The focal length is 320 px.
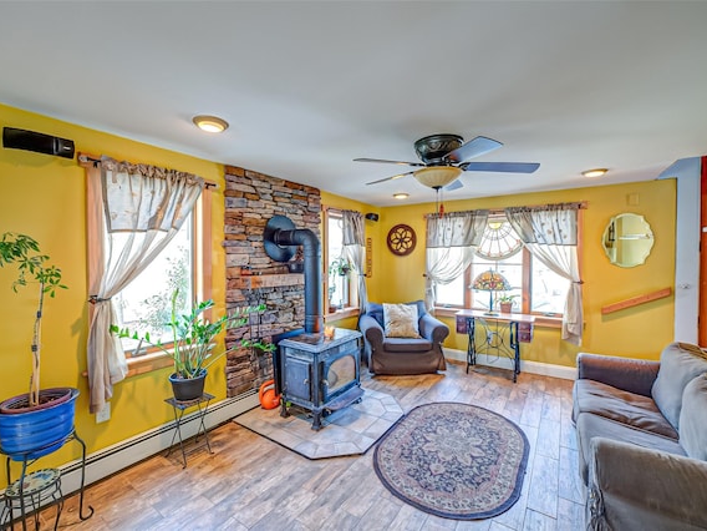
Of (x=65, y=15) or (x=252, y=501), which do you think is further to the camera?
(x=252, y=501)

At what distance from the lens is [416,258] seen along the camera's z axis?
17.1 feet

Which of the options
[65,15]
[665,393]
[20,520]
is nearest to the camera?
[65,15]

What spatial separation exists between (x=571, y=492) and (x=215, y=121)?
338cm

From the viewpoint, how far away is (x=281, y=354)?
316 cm

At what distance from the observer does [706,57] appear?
4.74 feet

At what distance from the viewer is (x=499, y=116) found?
2.01 metres

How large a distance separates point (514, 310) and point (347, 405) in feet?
9.17

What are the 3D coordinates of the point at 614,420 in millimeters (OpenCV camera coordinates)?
(1799, 1069, 2198)

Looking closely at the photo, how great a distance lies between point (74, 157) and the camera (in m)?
2.13

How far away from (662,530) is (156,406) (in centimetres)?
315

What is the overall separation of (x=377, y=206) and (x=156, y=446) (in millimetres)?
4284

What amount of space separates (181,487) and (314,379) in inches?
47.0

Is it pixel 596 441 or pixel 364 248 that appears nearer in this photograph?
pixel 596 441

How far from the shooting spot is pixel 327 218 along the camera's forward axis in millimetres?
4383

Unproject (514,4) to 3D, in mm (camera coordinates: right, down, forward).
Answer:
(566, -917, 1115)

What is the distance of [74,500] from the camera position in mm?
2051

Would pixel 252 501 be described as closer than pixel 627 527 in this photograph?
No

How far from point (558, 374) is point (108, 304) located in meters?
4.94

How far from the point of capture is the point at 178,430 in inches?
103

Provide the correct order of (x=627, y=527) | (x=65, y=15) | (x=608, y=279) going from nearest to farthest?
(x=65, y=15), (x=627, y=527), (x=608, y=279)

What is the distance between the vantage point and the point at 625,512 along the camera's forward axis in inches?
54.9

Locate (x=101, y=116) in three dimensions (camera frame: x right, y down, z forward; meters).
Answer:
(-1.62, -0.96, 2.02)
